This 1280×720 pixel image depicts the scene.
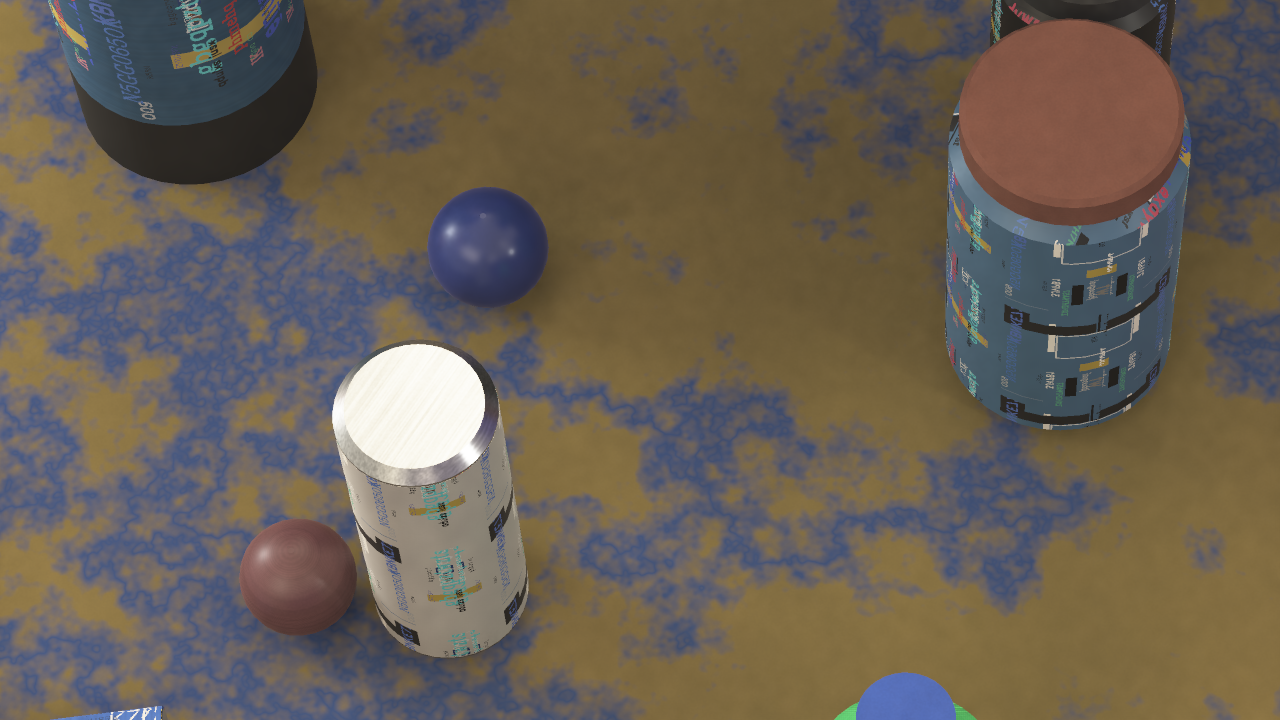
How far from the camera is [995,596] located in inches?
57.59

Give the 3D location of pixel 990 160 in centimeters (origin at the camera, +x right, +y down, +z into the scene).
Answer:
(11.2, -6.4, 137.2)

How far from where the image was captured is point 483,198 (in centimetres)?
150.3

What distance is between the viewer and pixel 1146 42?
1434 mm

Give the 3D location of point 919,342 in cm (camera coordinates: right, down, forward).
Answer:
(9.9, -0.6, 151.3)

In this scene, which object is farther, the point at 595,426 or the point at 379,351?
the point at 595,426

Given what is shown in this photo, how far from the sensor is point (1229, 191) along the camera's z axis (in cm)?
153.7

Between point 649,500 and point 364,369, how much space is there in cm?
16.0

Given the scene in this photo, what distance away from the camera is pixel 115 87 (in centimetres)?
151.3

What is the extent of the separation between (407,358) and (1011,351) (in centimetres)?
21.5

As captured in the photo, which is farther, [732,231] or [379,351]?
[732,231]

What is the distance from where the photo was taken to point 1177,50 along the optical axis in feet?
5.143

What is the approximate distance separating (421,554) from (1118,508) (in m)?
0.251

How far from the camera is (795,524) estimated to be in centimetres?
148.0

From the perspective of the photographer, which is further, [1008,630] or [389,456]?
[1008,630]

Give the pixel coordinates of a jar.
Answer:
[1064, 223]

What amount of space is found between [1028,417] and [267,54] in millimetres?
297

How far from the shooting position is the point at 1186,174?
4.563 feet
